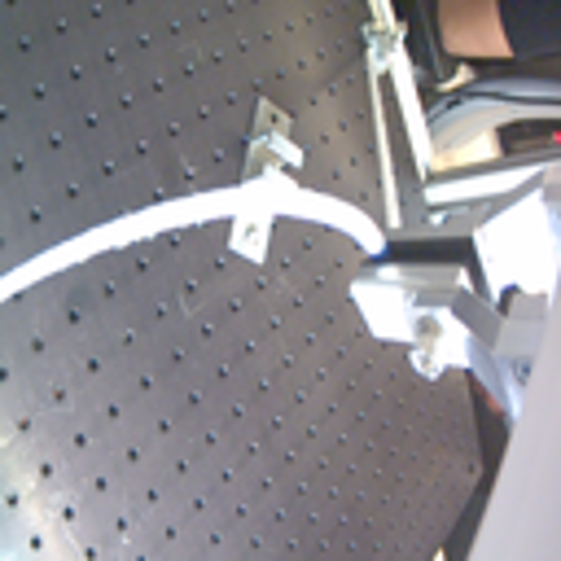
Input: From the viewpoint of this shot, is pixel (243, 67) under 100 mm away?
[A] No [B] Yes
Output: [A]
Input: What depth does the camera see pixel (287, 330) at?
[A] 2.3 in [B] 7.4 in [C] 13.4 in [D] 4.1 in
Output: [C]
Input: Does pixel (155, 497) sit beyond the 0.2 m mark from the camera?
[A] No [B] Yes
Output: [B]
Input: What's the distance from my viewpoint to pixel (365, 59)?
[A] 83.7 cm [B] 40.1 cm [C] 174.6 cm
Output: [B]
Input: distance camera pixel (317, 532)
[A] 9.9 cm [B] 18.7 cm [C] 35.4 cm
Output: [C]
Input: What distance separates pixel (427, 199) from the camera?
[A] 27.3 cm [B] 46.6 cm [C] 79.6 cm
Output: [B]
